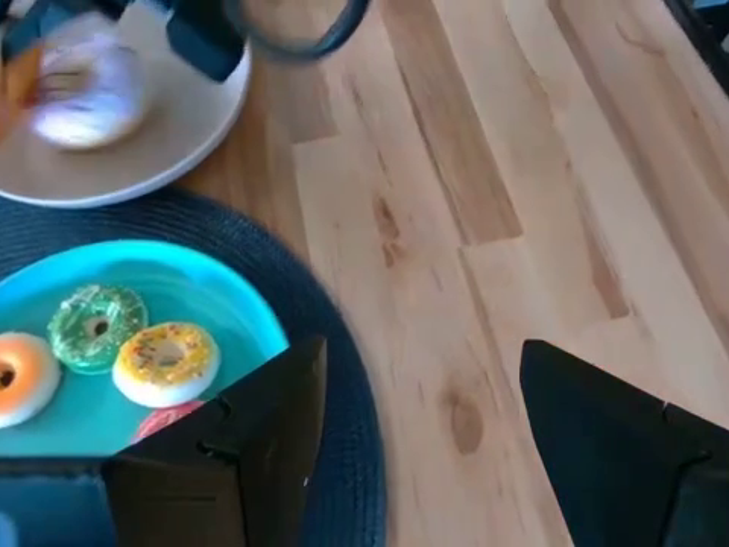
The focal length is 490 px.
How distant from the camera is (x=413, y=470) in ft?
0.828

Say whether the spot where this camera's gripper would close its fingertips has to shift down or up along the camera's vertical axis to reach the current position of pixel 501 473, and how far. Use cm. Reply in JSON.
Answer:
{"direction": "down", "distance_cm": 8.3}

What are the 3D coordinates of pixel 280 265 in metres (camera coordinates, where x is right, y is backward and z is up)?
(-0.051, -0.303, 0.005)

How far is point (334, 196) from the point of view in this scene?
32.7cm

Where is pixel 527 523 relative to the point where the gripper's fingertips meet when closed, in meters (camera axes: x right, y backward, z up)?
(0.066, -0.130, -0.104)

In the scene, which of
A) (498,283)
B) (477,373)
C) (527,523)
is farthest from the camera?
(498,283)

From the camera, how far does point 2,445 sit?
26.1 cm

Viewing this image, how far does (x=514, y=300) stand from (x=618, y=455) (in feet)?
0.742

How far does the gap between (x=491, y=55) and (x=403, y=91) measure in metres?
0.078

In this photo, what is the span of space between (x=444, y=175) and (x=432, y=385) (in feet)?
0.466

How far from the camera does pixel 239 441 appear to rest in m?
0.061

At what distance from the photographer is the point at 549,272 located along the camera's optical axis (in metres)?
0.296

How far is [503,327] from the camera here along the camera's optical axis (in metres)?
0.283

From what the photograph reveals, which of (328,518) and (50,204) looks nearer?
(328,518)

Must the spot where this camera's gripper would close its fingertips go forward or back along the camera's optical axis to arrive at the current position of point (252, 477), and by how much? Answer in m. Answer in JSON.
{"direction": "back", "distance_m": 0.048}

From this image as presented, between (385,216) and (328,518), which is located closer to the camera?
(328,518)

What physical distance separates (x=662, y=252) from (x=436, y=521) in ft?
0.694

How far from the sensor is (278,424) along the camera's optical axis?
0.069m

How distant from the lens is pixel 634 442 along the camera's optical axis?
0.216ft

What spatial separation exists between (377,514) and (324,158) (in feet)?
0.733

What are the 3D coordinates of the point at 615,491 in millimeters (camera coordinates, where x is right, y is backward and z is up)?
(37, -70, -32)

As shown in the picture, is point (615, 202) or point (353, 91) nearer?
point (615, 202)

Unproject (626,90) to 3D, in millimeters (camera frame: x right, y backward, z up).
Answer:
(196, -356, 137)

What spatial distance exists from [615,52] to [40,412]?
45.5 centimetres

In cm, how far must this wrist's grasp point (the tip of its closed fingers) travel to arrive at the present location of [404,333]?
17.6

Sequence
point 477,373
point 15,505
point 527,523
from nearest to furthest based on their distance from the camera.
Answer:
point 15,505
point 527,523
point 477,373

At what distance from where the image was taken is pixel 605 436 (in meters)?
0.073
